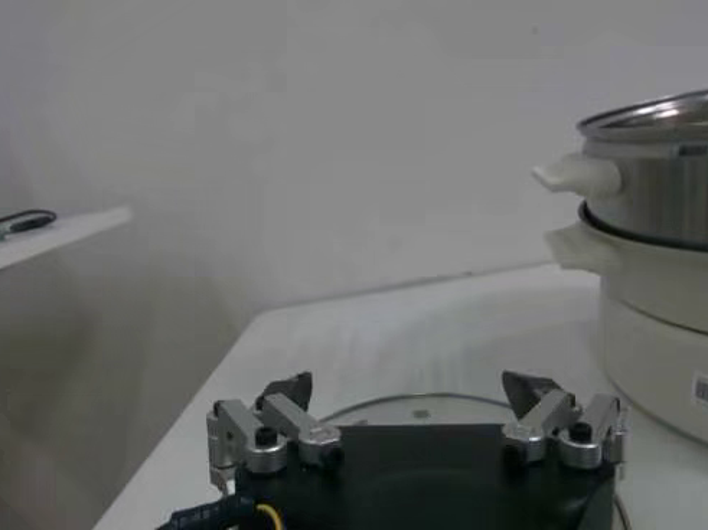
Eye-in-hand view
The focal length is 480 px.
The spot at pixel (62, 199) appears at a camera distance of 0.727 metres.
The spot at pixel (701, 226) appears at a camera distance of 0.252 metres.
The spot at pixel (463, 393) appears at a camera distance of 0.426 metres.
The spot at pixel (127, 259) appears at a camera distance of 0.752 metres.
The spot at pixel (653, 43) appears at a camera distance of 0.593 metres.
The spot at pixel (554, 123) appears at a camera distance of 0.634 metres.
